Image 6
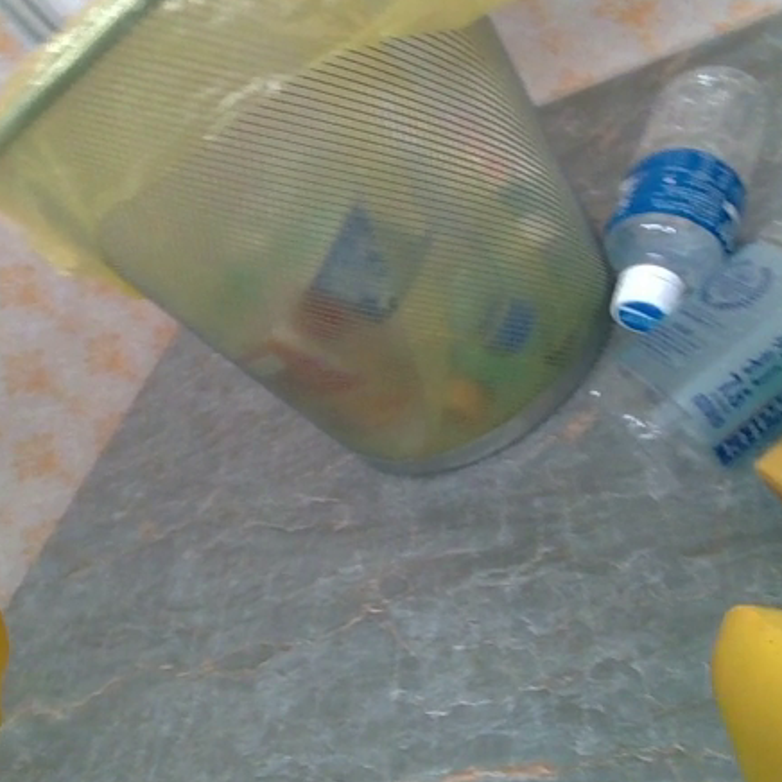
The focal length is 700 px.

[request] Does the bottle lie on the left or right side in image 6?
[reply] Right
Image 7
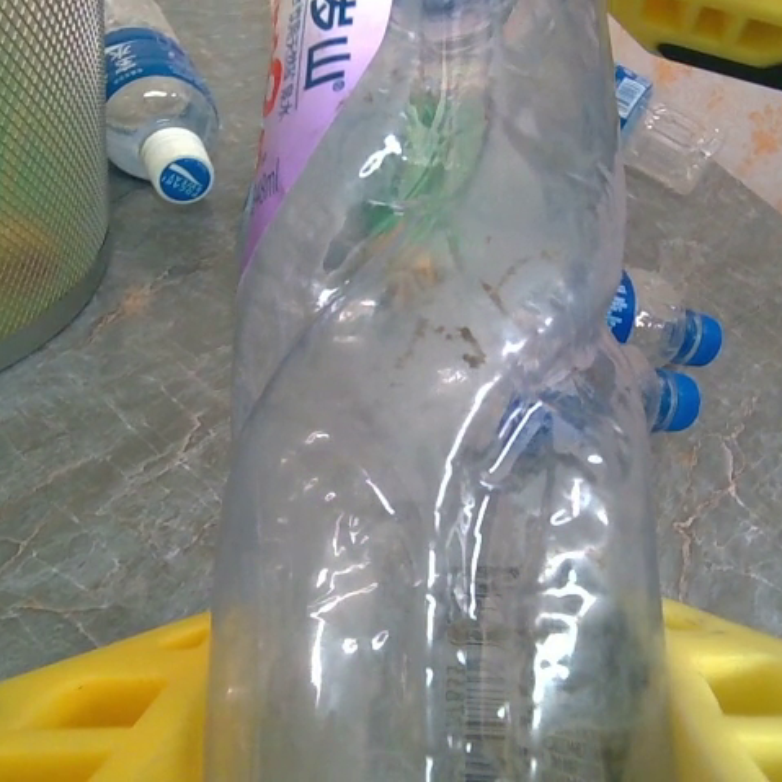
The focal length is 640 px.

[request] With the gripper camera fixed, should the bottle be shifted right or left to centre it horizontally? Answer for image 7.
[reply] Right
